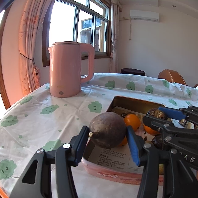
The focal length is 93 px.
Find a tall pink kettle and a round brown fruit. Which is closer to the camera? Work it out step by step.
Tall pink kettle: at (68, 70), depth: about 30.8 cm
Round brown fruit: at (108, 130), depth: about 9.9 cm
Depths: 9.9 < 30.8
Answer: round brown fruit
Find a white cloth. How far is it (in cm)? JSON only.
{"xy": [49, 109], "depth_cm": 25.5}
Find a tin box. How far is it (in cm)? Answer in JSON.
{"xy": [125, 100], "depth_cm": 25.8}
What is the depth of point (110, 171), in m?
0.09
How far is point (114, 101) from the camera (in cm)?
25.9
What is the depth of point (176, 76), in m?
1.14
